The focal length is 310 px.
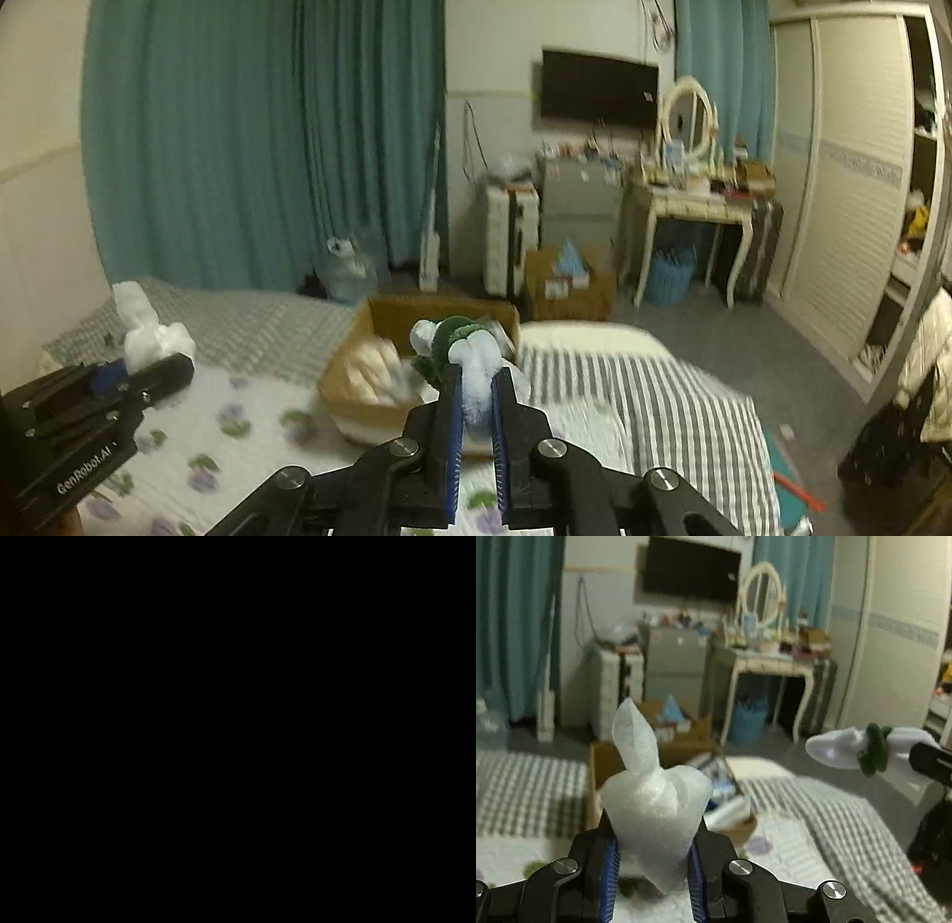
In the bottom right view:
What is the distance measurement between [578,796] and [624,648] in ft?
4.656

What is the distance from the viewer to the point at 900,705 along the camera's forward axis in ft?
6.670

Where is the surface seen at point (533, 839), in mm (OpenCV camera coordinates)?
(-259, 165, 381)

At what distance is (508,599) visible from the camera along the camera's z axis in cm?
157.7

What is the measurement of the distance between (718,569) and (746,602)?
1.140 feet

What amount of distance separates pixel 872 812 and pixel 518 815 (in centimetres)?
69.1

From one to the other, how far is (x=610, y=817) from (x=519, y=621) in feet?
7.196

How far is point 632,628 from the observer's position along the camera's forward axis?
5.876 ft

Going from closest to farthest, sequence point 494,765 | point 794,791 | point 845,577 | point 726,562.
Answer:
point 494,765
point 794,791
point 726,562
point 845,577

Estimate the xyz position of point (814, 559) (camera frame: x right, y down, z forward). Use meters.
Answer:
(0.960, -1.456, 2.363)

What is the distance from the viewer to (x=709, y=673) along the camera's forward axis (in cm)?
235.4

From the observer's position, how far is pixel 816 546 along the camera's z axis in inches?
90.68

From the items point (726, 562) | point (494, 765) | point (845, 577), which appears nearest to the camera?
point (494, 765)

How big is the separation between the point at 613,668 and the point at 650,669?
0.239 m

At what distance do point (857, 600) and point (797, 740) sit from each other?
4.304ft

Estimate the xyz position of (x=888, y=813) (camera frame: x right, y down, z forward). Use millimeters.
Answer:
(1188, 536, 1780)

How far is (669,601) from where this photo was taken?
6.792ft

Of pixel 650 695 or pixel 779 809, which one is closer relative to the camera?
pixel 779 809

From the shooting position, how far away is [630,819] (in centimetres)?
8.7

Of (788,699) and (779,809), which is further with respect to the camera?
(788,699)

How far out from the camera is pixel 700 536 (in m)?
1.959

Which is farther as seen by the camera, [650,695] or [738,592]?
[738,592]

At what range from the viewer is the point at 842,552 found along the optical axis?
232.4 cm
